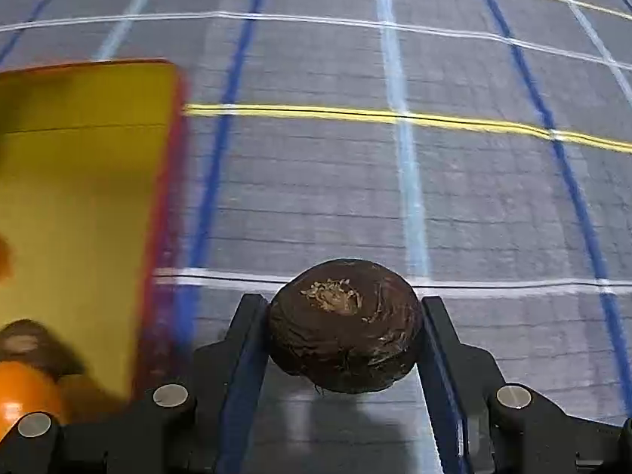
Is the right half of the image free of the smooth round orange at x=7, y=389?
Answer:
yes
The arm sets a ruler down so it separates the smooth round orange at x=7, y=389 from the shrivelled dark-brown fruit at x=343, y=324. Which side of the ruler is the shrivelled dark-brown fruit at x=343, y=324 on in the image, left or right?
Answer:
right
